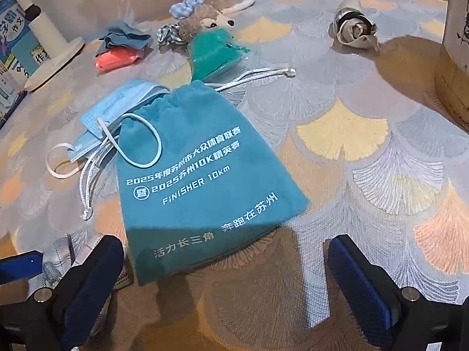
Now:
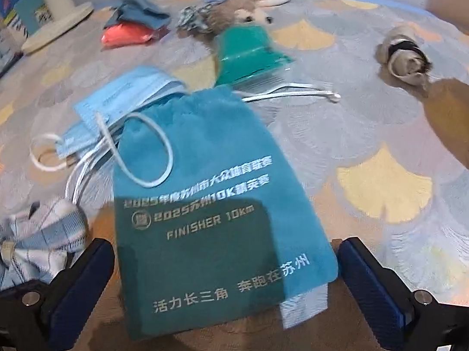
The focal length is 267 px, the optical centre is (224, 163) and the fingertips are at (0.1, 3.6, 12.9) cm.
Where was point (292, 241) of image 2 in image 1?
[263, 186]
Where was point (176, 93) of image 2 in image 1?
[160, 94]
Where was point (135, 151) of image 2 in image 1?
[132, 143]
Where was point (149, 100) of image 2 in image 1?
[139, 103]
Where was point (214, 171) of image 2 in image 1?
[195, 145]
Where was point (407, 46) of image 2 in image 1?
[352, 16]
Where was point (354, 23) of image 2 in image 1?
[309, 10]
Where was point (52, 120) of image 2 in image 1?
[62, 137]
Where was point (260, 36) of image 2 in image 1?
[222, 36]
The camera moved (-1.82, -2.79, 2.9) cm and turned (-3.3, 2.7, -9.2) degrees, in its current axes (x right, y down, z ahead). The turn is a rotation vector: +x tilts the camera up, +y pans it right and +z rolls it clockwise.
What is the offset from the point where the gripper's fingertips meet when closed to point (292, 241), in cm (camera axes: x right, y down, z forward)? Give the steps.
Match in image 1: (263, 186)
Lens distortion: small
Corrected for the turn = (263, 186) rotated by (3.3, -2.7, 9.2) degrees = (247, 175)
Disparity in y = 175 - 241 = -66 px
Pixels from centre = 175 - 163 = 12 px
Depth = (focal length · move down - pixels from centre · move ahead) / disparity = (267 · (-2.79) - 12 · 2.9) / (-66) = (-744.93 - 34.8) / (-66) = -779.73 / (-66) = 11.8 cm
Right of the camera ≈ 3.2 cm
Down from the camera ≈ 3.7 cm
Offset = (right, down, depth) - fingertips = (3.2, 3.7, 11.8) - (0.1, 3.6, 12.9) = (3.1, 0.1, -1.1) cm
Is that point where the fingertips would close? maybe
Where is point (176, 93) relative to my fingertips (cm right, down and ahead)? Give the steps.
Match in image 1: (160, 94)
Lens distortion: small
Corrected for the turn = (160, 94) rotated by (3.3, -2.7, 9.2) degrees = (159, 66)
Disparity in y = 66 - 93 = -27 px
Pixels from centre = 66 - 163 = -97 px
Depth = (focal length · move down - pixels from centre · move ahead) / disparity = (267 · (-2.79) - (-97) · 2.9) / (-27) = (-744.93 - (-281.3)) / (-27) = -463.63 / (-27) = 17.2 cm
Right of the camera ≈ -3.2 cm
Down from the camera ≈ -4.7 cm
Offset = (right, down, depth) - fingertips = (-3.2, -4.7, 17.2) - (0.1, 3.6, 12.9) = (-3.3, -8.3, 4.3) cm
Is that point where the fingertips would close? no
